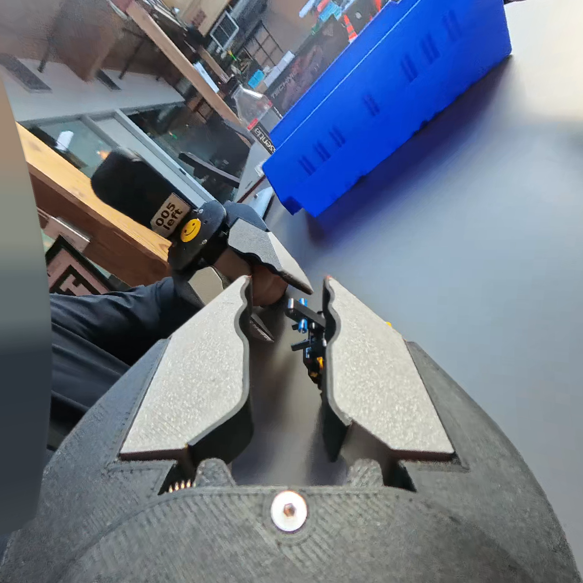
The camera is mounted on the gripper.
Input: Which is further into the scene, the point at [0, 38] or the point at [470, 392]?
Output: the point at [0, 38]
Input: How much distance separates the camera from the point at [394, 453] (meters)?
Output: about 0.06 m
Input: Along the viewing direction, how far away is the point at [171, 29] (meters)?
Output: about 5.21 m
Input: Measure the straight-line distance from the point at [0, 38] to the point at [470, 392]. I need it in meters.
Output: about 5.62 m
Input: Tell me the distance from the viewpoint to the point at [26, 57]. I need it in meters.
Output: about 3.85 m
